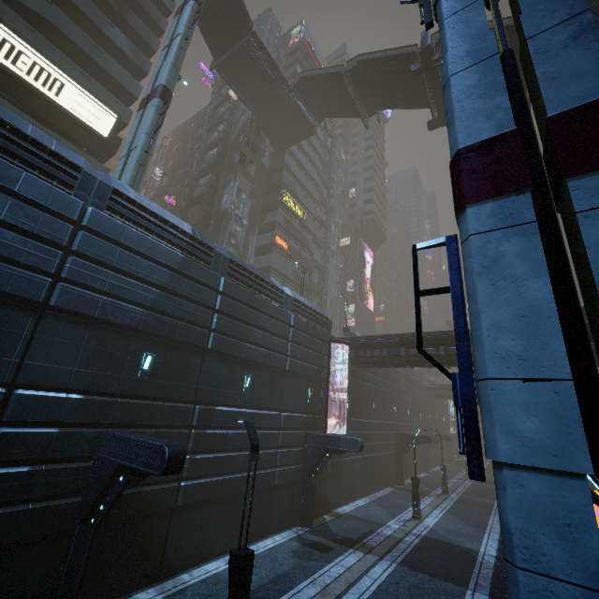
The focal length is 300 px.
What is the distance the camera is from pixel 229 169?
33812 mm

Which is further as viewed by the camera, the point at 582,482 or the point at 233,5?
the point at 233,5

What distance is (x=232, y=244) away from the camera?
31234 millimetres

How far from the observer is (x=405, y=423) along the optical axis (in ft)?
119

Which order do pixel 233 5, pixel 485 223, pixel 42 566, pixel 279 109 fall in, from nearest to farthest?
pixel 485 223
pixel 42 566
pixel 233 5
pixel 279 109

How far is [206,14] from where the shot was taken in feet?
92.4

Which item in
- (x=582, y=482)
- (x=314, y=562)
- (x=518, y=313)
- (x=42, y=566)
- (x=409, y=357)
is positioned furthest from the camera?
(x=409, y=357)

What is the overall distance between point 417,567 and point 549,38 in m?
18.4

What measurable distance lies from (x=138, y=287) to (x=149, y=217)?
317cm

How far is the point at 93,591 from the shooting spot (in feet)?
29.5

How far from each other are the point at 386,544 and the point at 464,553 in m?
4.01

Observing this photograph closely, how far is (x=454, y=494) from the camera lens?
2872cm

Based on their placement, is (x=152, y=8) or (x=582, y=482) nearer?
(x=582, y=482)

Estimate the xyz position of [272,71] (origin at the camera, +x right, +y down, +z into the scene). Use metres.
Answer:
(-2.76, -23.55, 30.95)

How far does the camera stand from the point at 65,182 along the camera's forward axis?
10047 millimetres

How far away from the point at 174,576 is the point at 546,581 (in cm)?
1312

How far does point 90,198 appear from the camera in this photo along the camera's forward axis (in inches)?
414

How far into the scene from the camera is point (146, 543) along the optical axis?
10.4 meters

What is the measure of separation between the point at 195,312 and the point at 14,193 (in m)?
6.77

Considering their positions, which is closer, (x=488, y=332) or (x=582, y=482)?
(x=582, y=482)

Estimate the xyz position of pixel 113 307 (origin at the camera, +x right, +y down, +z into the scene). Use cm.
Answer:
(-639, 27, 1030)

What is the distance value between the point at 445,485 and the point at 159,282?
31.5 m

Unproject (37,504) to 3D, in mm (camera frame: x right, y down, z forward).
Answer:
(-7069, 5552, 8094)
